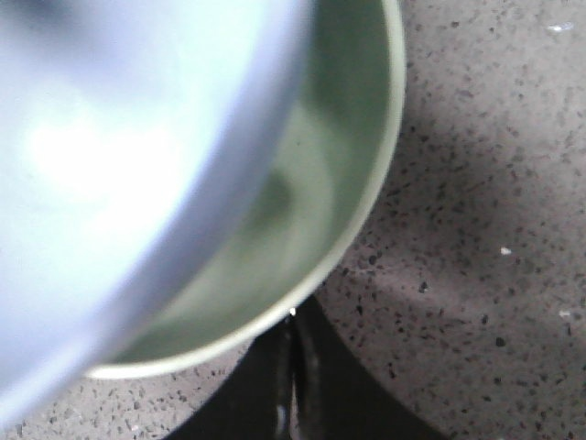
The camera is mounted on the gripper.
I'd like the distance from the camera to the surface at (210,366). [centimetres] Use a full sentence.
The estimated depth of the surface at (210,366) from the camera is 15.2 centimetres.
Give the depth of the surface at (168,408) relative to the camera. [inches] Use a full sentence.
The surface at (168,408) appears at a camera distance of 6.0 inches.
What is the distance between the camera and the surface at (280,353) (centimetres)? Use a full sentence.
The distance between the lens and the surface at (280,353) is 8.6 centimetres.
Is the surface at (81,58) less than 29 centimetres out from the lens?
yes
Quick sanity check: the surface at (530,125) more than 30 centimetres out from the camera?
no
